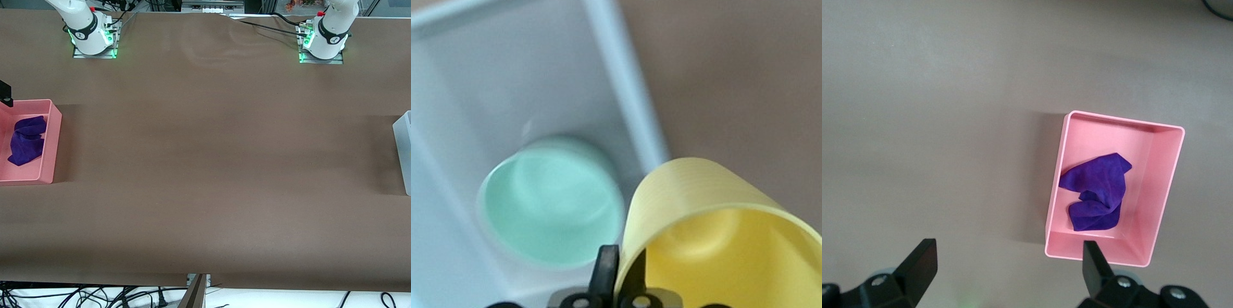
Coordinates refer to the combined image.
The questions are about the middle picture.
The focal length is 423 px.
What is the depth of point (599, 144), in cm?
38.3
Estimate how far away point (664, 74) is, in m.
0.351
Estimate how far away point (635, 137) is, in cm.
37.8
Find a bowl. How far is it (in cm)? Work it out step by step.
Location: (551, 199)
Endpoints: (505, 247), (608, 160)
Size in pixels = √((608 − 505)² + (247 − 160)²) = 135 px
Physical size ≈ 12.9 cm
Depth = focal length × physical size ÷ size in pixels = 423 × 12.9 ÷ 135 = 40.4 cm
